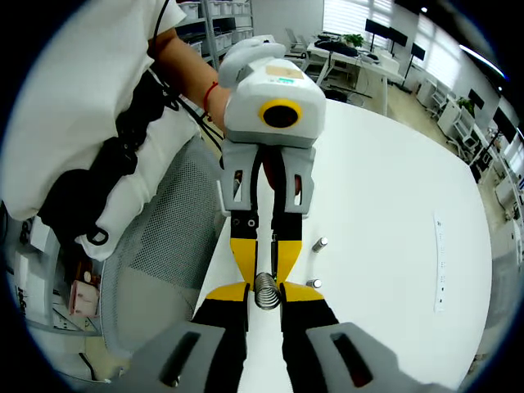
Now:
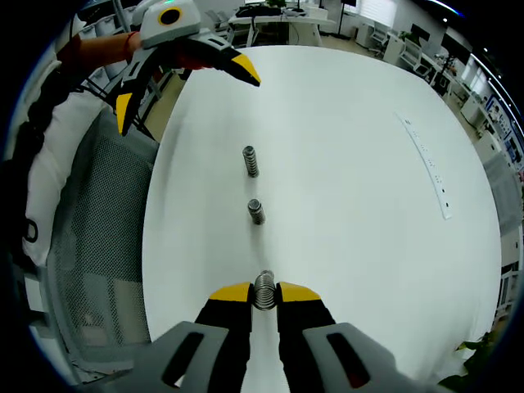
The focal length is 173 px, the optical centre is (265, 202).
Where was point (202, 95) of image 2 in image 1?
hidden
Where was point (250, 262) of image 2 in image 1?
hidden
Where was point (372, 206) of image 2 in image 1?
[385, 294]
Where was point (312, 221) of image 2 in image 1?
[343, 295]
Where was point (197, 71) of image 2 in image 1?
hidden
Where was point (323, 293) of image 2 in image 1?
hidden
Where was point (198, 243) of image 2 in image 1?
hidden
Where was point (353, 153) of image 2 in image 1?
[388, 250]
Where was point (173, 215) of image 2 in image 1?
hidden
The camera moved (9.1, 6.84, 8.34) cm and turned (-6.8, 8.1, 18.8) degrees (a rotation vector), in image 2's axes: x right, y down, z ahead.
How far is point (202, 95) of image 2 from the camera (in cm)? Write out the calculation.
In image 1: hidden, so can't triangulate
Estimated depth ≈ 35.5 cm
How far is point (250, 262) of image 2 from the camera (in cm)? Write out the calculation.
In image 1: hidden, so can't triangulate
Estimated depth ≈ 21.2 cm
